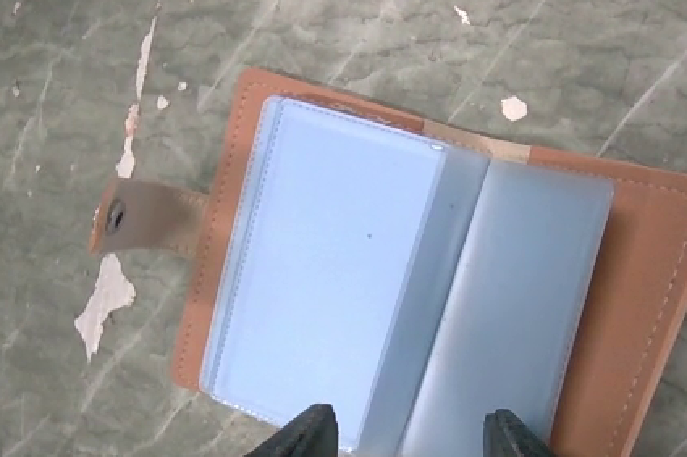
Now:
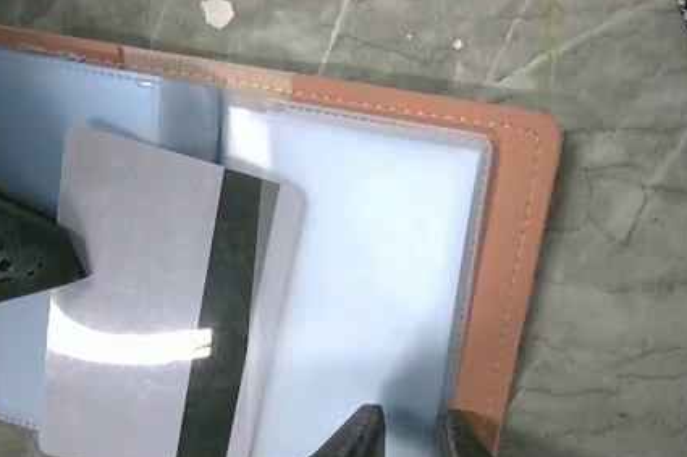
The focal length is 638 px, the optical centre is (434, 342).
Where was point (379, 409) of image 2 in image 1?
moved
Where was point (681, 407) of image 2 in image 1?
out of view
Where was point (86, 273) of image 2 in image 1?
moved
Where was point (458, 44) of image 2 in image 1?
out of view
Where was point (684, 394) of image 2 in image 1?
out of view
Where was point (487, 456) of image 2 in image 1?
on the gripper
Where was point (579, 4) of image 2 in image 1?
out of view
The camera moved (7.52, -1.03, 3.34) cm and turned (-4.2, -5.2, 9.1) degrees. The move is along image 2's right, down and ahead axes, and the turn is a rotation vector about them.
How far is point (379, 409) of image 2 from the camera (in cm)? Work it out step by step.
Same point in image 1: it moved, so can't triangulate
Depth by eye ≈ 14.8 cm
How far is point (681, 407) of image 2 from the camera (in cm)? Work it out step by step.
Same point in image 1: out of view, so can't triangulate
Depth by eye ≈ 14.1 cm
